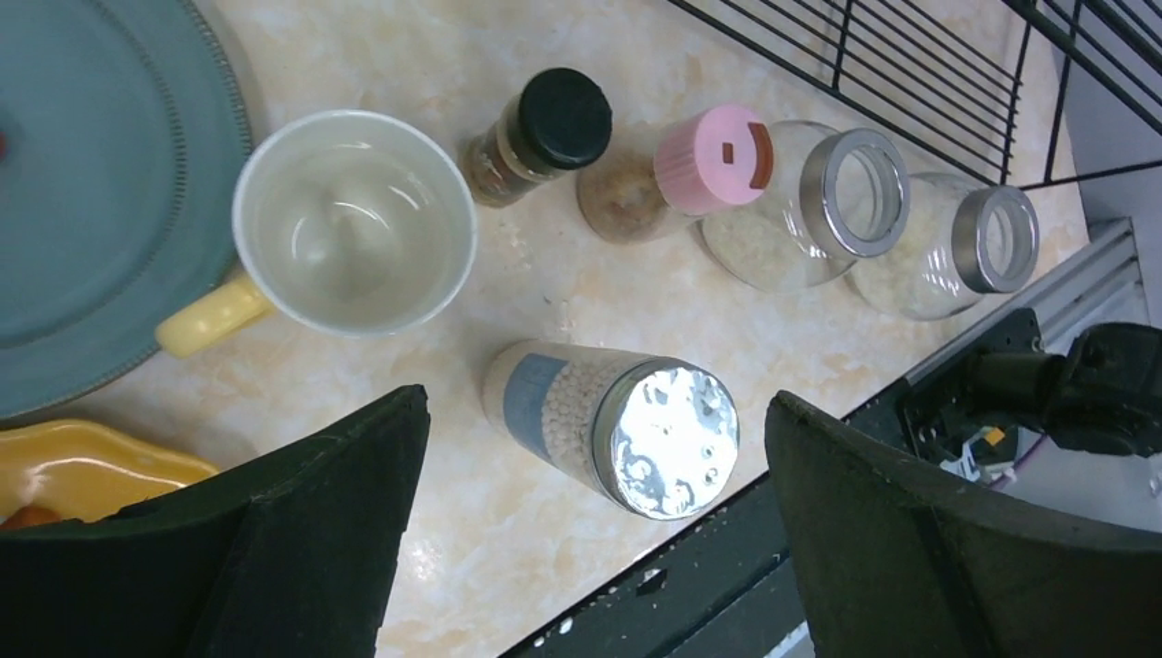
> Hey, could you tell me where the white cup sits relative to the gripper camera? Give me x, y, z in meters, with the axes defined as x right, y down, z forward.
(-0.119, -0.050, 0.299)
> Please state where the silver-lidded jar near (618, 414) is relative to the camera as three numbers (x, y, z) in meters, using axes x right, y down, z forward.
(0.009, 0.029, 0.200)
